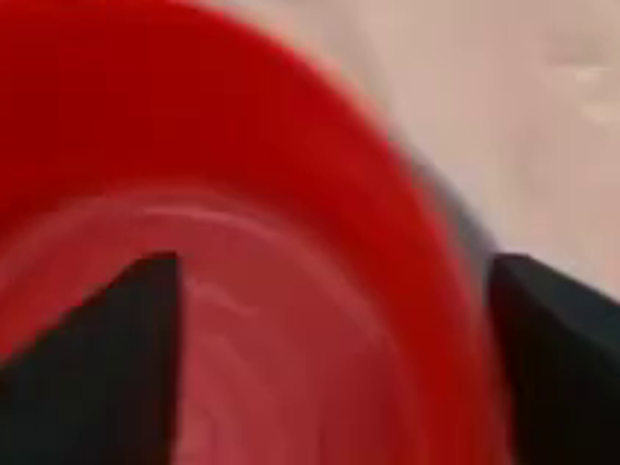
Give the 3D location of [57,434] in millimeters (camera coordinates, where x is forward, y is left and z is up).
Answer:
(67, 18, -14)

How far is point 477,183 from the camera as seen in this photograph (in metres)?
0.247

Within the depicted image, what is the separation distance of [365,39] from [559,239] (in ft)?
0.257

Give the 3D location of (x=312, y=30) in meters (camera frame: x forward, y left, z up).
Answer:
(0.269, 0.000, 0.058)

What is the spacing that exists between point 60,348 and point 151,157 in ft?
0.206

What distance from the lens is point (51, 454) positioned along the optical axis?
6.4cm

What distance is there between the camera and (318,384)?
13.4 centimetres

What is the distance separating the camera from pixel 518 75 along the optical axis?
10.76 inches

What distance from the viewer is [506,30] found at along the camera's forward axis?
283 mm

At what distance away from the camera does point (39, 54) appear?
13.3cm

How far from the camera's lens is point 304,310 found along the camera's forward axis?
0.447 feet

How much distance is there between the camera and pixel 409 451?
130mm

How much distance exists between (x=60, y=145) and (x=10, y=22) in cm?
2.0

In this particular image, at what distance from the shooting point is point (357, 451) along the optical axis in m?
0.133

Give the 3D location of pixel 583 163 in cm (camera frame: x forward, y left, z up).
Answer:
(25.8, -7.2, 1.9)
